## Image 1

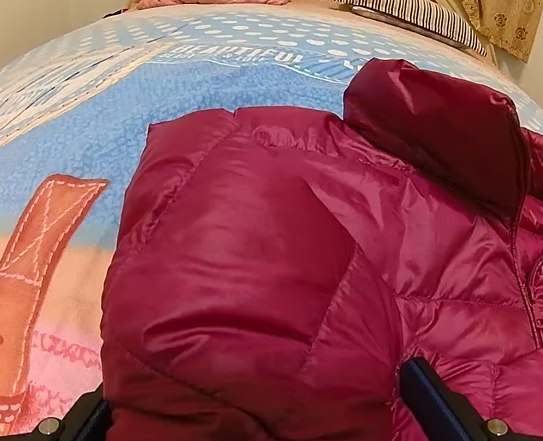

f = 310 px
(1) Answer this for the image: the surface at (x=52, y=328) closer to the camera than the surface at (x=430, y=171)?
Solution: Yes.
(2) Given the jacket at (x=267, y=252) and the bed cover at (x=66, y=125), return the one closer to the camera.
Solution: The jacket is closer.
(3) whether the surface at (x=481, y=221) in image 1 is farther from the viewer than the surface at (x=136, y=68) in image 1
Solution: No.
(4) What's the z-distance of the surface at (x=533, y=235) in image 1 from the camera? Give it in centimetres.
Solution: That's 14.1 cm.
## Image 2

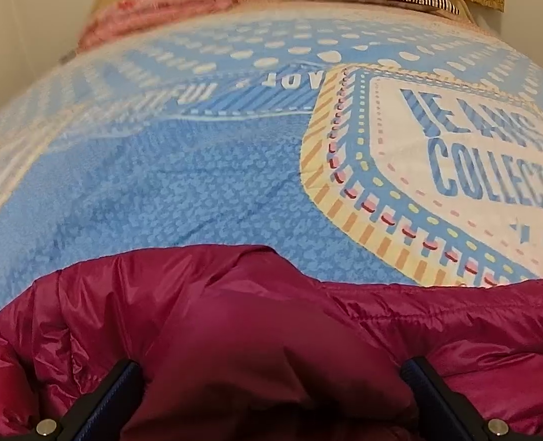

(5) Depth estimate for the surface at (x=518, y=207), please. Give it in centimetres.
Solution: Approximately 15.0 cm.
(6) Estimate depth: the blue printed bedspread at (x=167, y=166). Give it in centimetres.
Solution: About 19.1 cm.
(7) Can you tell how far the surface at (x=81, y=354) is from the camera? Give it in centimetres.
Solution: About 8.8 cm from the camera.
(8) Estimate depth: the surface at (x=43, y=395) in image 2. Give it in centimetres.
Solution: It's roughly 8.3 cm from the lens.
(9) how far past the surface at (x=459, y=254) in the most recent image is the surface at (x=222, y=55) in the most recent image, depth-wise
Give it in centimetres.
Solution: 24.6 cm more distance.
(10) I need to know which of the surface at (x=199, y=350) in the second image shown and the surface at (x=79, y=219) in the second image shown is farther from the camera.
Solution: That's the surface at (x=79, y=219) in the second image shown.
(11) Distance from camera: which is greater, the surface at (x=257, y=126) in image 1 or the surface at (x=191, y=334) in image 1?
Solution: The surface at (x=257, y=126) in image 1 is further away.
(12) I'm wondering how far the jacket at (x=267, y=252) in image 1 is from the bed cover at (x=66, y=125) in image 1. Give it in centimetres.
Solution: Best guess: 22.8 cm.
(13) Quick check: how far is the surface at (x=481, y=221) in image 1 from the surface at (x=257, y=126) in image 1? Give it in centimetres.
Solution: I get 11.9 cm.
